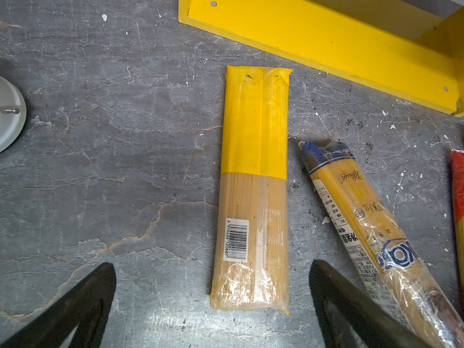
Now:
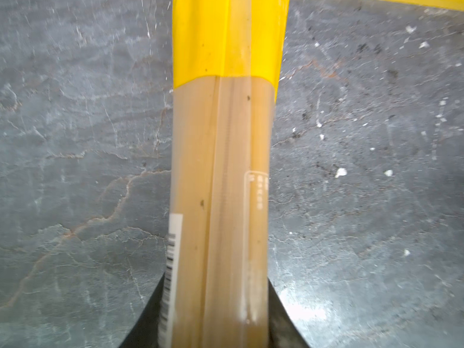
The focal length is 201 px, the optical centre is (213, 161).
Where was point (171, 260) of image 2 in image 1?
moved
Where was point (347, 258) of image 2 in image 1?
hidden
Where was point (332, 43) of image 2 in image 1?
[328, 115]
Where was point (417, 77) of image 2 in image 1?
[386, 151]
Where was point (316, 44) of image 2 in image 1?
[316, 113]
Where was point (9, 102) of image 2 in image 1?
[62, 123]
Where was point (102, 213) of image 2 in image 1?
[135, 232]
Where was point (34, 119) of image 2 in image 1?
[83, 142]
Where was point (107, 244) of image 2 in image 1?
[138, 260]
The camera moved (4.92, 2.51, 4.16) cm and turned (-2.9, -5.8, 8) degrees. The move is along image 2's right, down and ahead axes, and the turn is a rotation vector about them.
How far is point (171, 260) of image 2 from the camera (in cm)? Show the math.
Same point in image 1: it moved, so can't triangulate
Estimated depth: about 6.4 cm
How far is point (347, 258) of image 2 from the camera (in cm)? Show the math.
Same point in image 1: hidden, so can't triangulate
Estimated depth: about 18.6 cm
